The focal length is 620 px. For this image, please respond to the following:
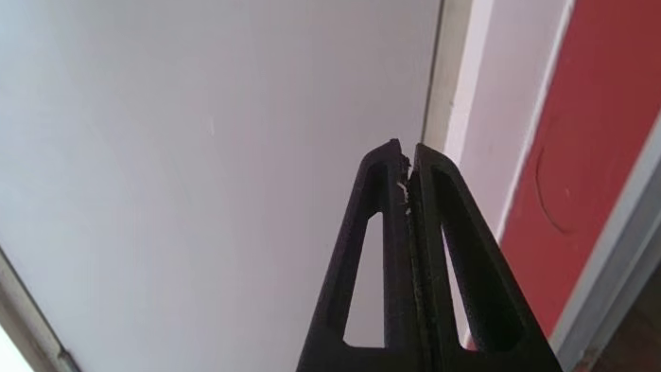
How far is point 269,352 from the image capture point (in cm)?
104.1

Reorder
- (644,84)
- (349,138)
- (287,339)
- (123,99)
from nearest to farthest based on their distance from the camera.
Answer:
(644,84), (123,99), (349,138), (287,339)

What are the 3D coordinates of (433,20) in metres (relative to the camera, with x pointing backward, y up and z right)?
(-0.636, 0.173, 0.107)

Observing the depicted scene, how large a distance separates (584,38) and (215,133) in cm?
39.5

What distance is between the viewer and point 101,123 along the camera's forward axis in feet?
2.067

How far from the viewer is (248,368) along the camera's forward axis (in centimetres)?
106.0

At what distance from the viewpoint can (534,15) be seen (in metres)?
0.620

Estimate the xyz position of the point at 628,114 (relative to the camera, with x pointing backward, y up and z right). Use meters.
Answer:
(-0.556, 0.067, 0.275)

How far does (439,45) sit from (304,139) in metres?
0.184

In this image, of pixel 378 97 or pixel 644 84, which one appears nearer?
pixel 644 84

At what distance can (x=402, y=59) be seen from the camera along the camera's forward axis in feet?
2.174

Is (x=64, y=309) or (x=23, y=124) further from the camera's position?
(x=64, y=309)

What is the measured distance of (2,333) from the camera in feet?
2.570

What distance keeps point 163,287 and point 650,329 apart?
654mm

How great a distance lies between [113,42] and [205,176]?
0.197m

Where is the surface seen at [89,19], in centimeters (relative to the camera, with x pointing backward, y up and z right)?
(-54.8, 14.7, -21.2)

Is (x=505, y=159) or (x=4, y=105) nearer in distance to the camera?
(x=4, y=105)

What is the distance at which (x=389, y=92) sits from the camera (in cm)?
69.1

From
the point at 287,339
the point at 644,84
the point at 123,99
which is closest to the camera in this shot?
the point at 644,84

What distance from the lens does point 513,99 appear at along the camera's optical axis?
2.287 ft

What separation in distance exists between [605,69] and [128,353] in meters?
0.766

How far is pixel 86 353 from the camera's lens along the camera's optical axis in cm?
91.6

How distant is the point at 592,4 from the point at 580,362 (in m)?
0.470
